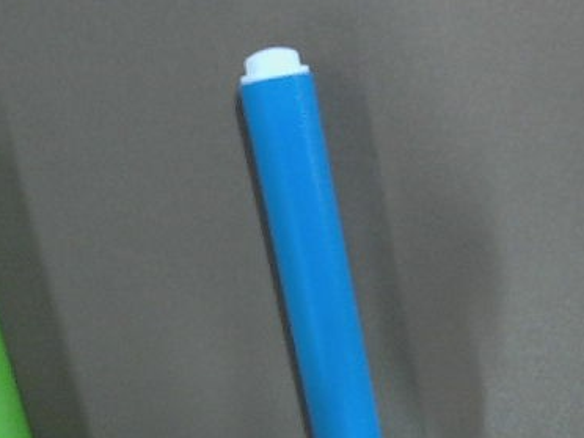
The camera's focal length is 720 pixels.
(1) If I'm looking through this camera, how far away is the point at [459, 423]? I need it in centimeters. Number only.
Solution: 17.9
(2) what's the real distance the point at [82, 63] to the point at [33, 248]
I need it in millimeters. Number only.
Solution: 44
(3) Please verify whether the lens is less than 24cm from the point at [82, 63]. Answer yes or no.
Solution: Yes
